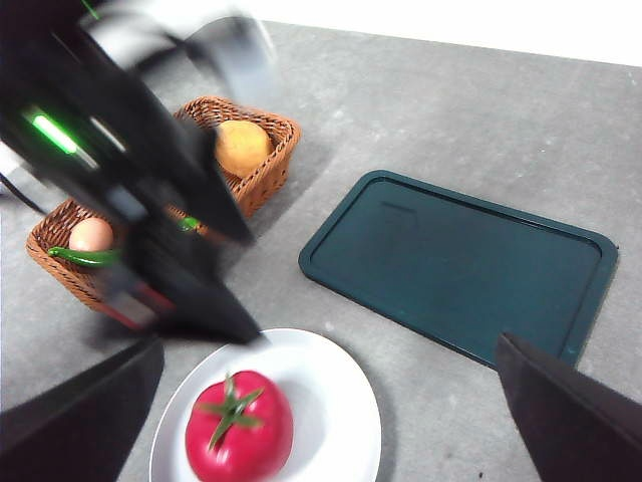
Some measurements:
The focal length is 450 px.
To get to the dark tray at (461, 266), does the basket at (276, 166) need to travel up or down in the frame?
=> Down
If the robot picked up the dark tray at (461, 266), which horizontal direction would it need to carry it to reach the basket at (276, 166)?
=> Left
